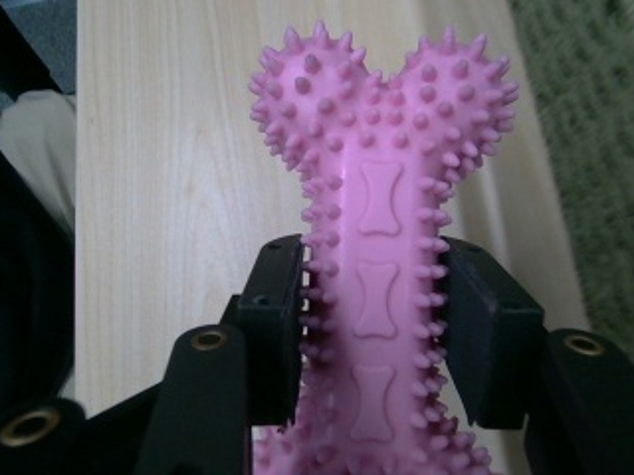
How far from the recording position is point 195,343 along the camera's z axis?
0.065 metres

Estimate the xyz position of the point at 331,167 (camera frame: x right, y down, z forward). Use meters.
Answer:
(0.003, -0.013, 0.079)

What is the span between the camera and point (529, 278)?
184mm

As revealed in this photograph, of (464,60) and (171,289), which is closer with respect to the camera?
(464,60)

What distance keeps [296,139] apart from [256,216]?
13.3cm

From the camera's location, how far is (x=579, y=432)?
0.051 m

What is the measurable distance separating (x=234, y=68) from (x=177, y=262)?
10.8 centimetres

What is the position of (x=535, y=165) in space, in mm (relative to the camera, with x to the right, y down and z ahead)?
(101, -33, 195)

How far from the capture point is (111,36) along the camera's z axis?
25.0cm

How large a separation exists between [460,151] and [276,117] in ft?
0.114

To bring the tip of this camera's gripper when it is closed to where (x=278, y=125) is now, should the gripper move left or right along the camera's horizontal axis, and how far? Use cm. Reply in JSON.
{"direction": "left", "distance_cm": 1.8}

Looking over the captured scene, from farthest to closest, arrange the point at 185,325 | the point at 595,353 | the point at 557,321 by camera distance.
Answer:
the point at 185,325
the point at 557,321
the point at 595,353

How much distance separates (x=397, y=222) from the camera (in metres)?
0.075

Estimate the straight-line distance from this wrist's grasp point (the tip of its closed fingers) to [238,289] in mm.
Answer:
102

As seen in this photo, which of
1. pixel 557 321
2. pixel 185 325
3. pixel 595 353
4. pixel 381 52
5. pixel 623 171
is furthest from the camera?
pixel 381 52

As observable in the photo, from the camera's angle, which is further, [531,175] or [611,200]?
[531,175]

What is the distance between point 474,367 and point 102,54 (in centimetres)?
26.3

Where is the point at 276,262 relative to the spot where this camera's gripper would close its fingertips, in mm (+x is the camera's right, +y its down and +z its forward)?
(-19, -2, -28)

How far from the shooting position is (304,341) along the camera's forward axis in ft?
0.258

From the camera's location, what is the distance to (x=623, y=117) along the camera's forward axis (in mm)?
146

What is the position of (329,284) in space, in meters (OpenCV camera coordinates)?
(0.002, 0.008, 0.077)

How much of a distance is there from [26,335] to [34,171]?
123mm

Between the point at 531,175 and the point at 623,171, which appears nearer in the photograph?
the point at 623,171

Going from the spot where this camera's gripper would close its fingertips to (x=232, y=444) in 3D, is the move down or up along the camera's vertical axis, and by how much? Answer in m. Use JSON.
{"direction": "down", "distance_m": 0.016}

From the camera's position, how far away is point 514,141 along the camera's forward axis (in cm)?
19.9

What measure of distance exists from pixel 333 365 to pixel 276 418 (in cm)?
1.3

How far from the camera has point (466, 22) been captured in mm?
219
